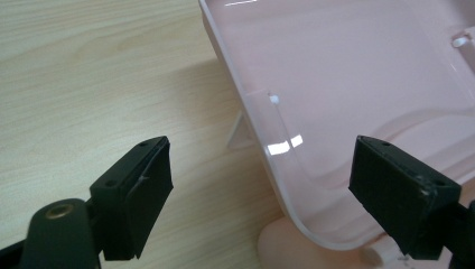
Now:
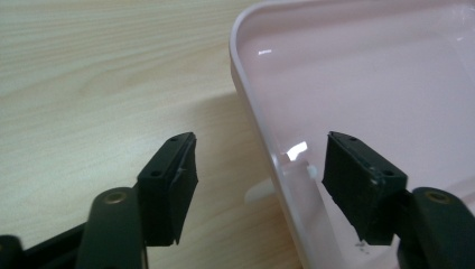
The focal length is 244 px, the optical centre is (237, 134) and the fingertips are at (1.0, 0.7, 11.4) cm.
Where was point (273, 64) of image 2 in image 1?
[244, 15]
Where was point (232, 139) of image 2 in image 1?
[214, 97]
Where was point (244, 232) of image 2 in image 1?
[228, 179]
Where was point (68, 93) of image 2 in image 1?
[65, 57]
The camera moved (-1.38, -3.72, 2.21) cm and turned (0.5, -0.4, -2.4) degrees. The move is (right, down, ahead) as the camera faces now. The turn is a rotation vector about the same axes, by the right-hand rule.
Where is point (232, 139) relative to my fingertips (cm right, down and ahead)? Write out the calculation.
In image 1: (214, 97)
Lens distortion: small
Without the rotation = (214, 97) rotated by (-0.5, 0.4, 2.4) degrees = (217, 98)
Shift in y = 98 - 139 = -41 px
Pixels from centre = 98 - 134 = -36 px
Depth = (focal length × move down - pixels from centre × move ahead) / shift = (244 × (-3.72) - (-36) × 2.21) / (-41) = (-907.68 - (-79.56)) / (-41) = -828.12 / (-41) = 20.2 cm
Right of the camera = (x - centre x) × depth / focal length = (232 - 237) × 20.2 / 244 = -0.4 cm
Down from the camera = (y - centre y) × depth / focal length = (139 - 134) × 20.2 / 244 = 0.4 cm
From the fingertips = (right, down, depth) - fingertips = (-0.4, 0.4, 20.2) - (1.0, 0.7, 11.4) = (-1.4, -0.3, 8.8) cm
Is that point where the fingertips would close? no
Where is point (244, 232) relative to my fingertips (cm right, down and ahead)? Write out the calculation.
In image 1: (228, 179)
Lens distortion: small
Without the rotation = (228, 179) rotated by (-0.5, 0.4, 2.4) degrees = (228, 181)
Shift in y = 181 - 232 = -51 px
Pixels from centre = 181 - 134 = 47 px
Depth = (focal length × move down - pixels from centre × move ahead) / shift = (244 × (-3.72) - 47 × 2.21) / (-51) = (-907.68 - 103.87) / (-51) = -1011.55 / (-51) = 19.8 cm
Right of the camera = (x - centre x) × depth / focal length = (244 - 237) × 19.8 / 244 = 0.6 cm
Down from the camera = (y - centre y) × depth / focal length = (232 - 134) × 19.8 / 244 = 8.0 cm
From the fingertips = (right, down, depth) - fingertips = (0.6, 8.0, 19.8) - (1.0, 0.7, 11.4) = (-0.4, 7.3, 8.4) cm
Is that point where the fingertips would close? no
